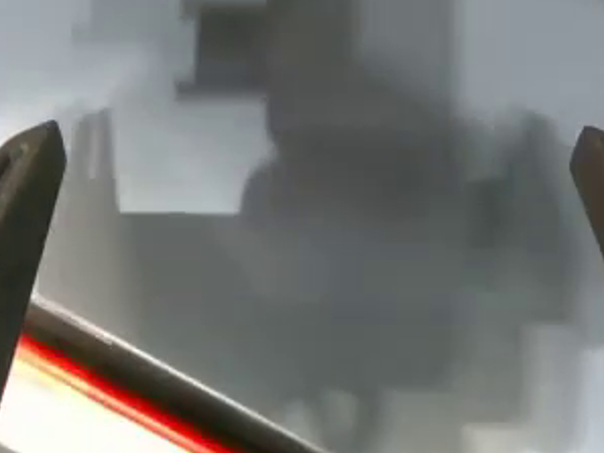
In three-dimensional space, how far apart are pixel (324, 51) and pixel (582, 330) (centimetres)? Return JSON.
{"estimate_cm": 9.0}

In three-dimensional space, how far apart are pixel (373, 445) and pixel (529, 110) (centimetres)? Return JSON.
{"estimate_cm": 8.8}

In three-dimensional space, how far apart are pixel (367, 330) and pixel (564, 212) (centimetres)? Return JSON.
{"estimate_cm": 5.6}

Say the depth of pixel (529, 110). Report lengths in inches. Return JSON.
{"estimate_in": 6.6}

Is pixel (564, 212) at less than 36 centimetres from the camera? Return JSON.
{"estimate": true}

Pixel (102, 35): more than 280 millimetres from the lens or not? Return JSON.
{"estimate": false}

